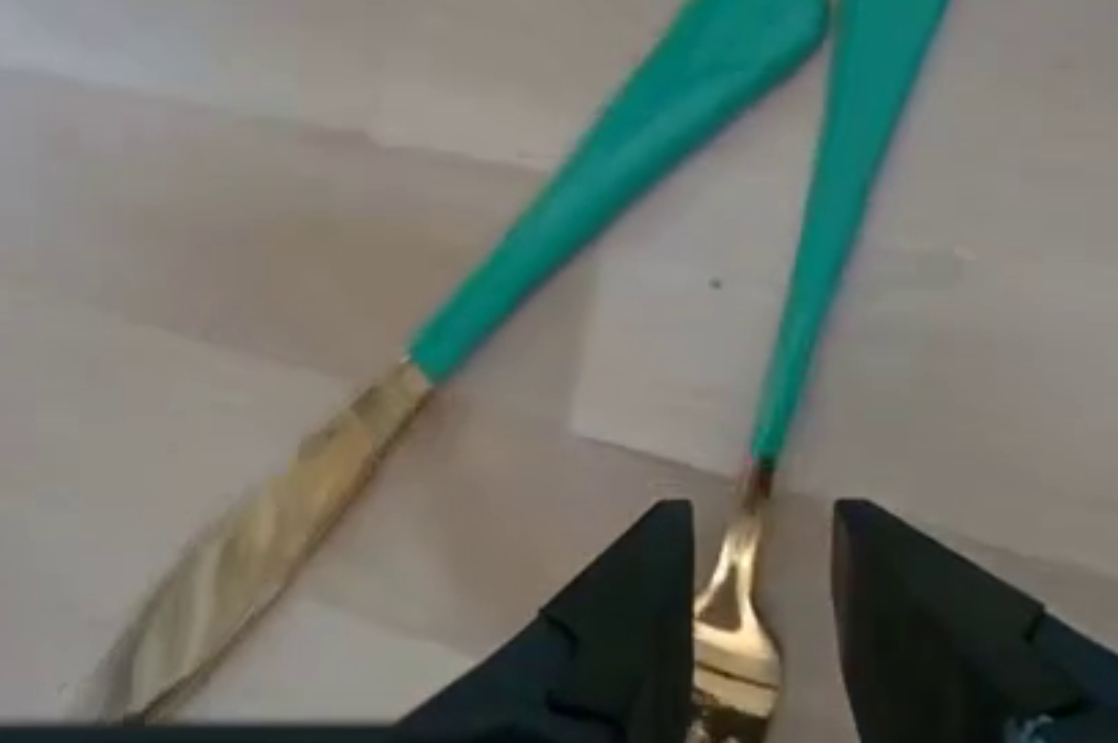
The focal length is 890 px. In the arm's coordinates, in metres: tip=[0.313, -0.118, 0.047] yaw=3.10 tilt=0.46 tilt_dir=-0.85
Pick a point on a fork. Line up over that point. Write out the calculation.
Fork: pixel (780, 364)
Spot straight below the gripper: (842, 481)
Gap right in the image ≈ -0.011 m
Gap up in the image ≈ 0.020 m
Image right, in the arm's axes = (cos(yaw), sin(yaw)) = (cos(3.10), sin(3.10)) = (-0.999, 0.042)
Image up, in the arm's axes = (-sin(yaw), cos(yaw)) = (-0.042, -0.999)
Move = gap right * image right + gap up * image up = -0.011 * (-0.999, 0.042) + 0.020 * (-0.042, -0.999) = (0.010, -0.020) m
New position = tip + move = (0.313, -0.118) + (0.010, -0.020) = (0.323, -0.138) m
Distance to move = sqrt(0.010^2 + (-0.020)^2) = 0.022 m
Lined up to begin with (within 0.02 m)? 0.022 >= 0.02, so no
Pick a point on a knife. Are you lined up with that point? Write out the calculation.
Knife: pixel (531, 252)
Spot straight below the gripper: (842, 481)
Gap right in the image ≈ -0.059 m
Gap up in the image ≈ 0.041 m
Image right, in the arm's axes = (cos(yaw), sin(yaw)) = (cos(3.10), sin(3.10)) = (-0.999, 0.042)
Image up, in the arm's axes = (-sin(yaw), cos(yaw)) = (-0.042, -0.999)
Move = gap right * image right + gap up * image up = -0.059 * (-0.999, 0.042) + 0.041 * (-0.042, -0.999) = (0.057, -0.043) m
New position = tip + move = (0.313, -0.118) + (0.057, -0.043) = (0.370, -0.161) m
Distance to move = sqrt(0.057^2 + (-0.043)^2) = 0.071 m
Lined up (within 0.02 m)? 0.071 >= 0.02, so no
